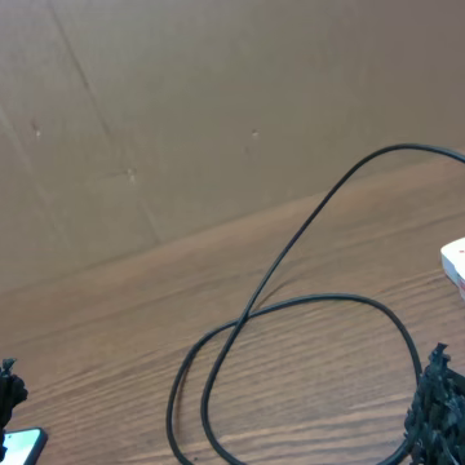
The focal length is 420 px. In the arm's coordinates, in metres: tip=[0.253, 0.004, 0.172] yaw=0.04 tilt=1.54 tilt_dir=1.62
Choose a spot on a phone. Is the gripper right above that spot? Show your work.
Phone: at (26, 441)
Where the gripper would land: below the image
Offset right in the image ≈ -0.247 m
Offset up in the image ≈ 0.176 m
Image right, in the arm's axes = (cos(yaw), sin(yaw)) = (cos(0.04), sin(0.04)) = (0.999, 0.040)
Image up, in the arm's axes = (-sin(yaw), cos(yaw)) = (-0.040, 0.999)
Move = offset right · image right + offset up · image up = -0.247 · (0.999, 0.040) + 0.176 · (-0.040, 0.999) = (-0.254, 0.166) m
Goal = tip + move = (0.253, 0.004) + (-0.254, 0.166) = (-0.001, 0.170) m
Distance to move = √((-0.254)² + 0.166²) = 0.303 m
Lined up (within 0.02 m)? 0.303 ≥ 0.02, so no
